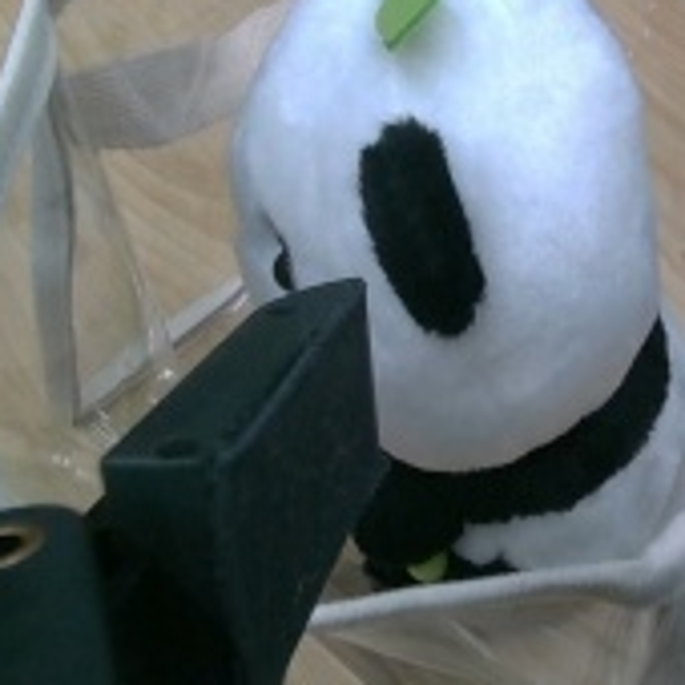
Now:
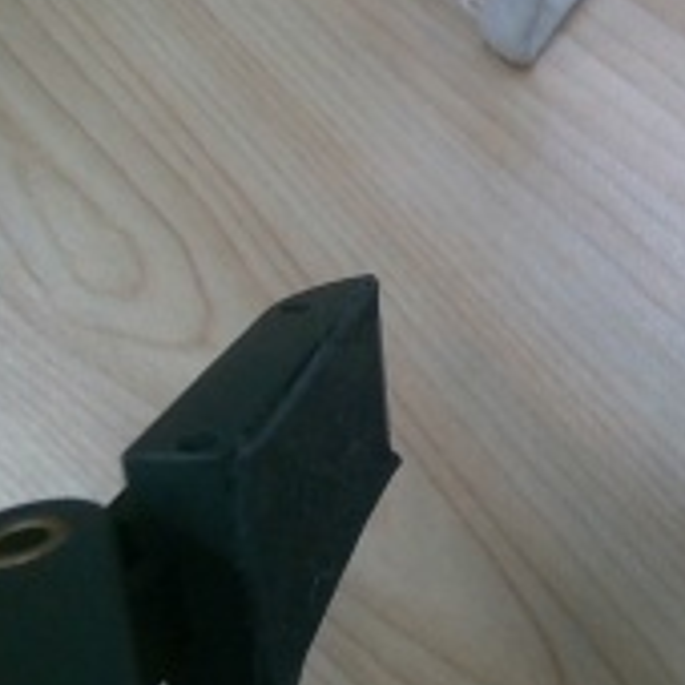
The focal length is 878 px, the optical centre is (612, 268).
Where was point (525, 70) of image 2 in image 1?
out of view
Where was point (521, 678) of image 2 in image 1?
out of view
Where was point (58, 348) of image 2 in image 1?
out of view
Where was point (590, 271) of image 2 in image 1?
out of view
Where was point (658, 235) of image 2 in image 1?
out of view
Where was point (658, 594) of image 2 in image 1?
out of view
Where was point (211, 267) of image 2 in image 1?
out of view
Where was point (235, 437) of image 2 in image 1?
on the gripper
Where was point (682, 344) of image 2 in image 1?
out of view
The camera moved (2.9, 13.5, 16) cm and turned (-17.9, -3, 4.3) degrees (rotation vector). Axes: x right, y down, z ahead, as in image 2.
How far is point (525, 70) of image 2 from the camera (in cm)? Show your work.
Same point in image 1: out of view, so can't triangulate
Depth by eye ≈ 16.0 cm
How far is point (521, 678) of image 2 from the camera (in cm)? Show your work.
Same point in image 1: out of view, so can't triangulate
Depth by eye ≈ 12.5 cm
